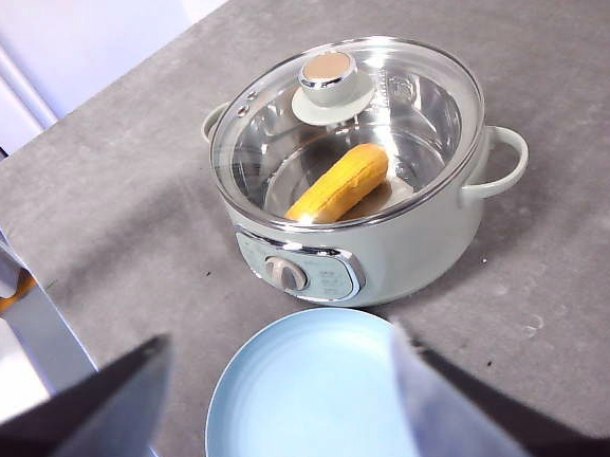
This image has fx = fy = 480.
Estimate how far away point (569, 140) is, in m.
0.515
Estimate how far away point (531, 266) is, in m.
0.444
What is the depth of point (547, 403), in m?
0.373
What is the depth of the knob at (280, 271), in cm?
42.4
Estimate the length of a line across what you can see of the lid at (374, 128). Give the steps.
Real span ≈ 23.8 cm
Endpoints: (211, 153), (483, 113)
Apparent span = √((483 - 211)² + (153 - 113)²) = 275 px
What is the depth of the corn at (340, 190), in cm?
46.9
